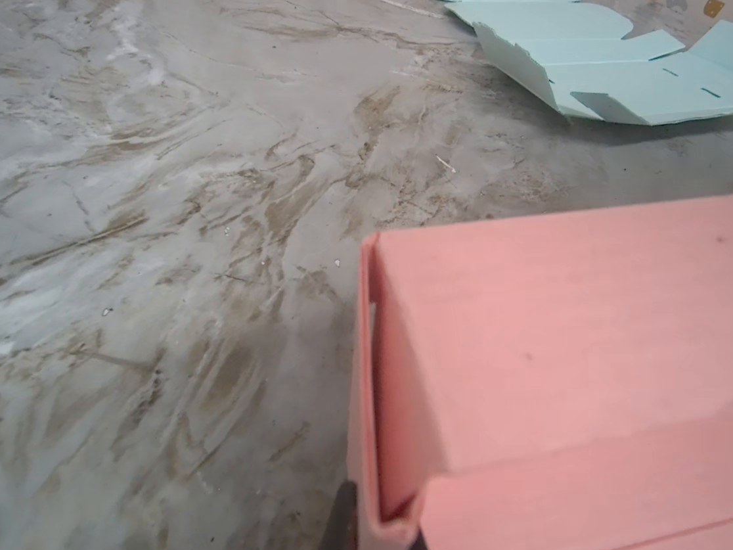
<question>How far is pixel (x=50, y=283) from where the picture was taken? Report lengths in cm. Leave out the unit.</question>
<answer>19.5</answer>
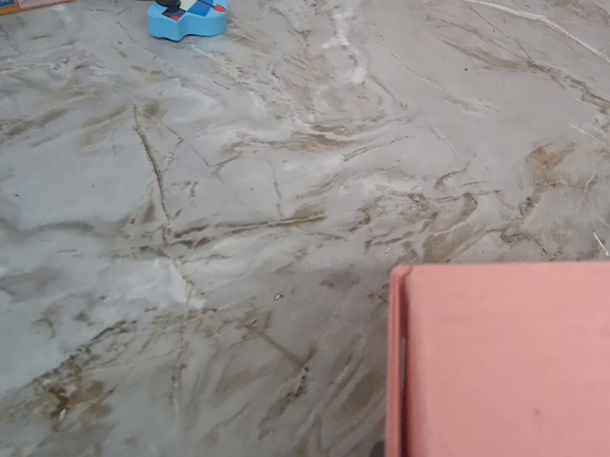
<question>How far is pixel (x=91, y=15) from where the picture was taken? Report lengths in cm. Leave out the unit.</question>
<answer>36.1</answer>
